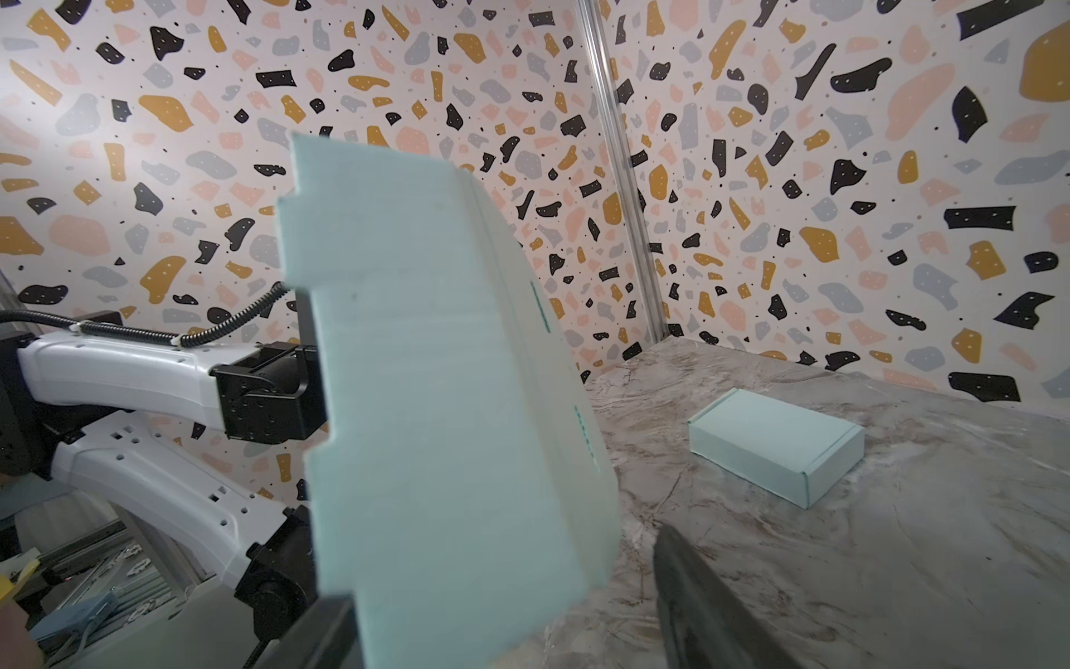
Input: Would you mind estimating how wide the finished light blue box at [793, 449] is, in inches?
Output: 4 in.
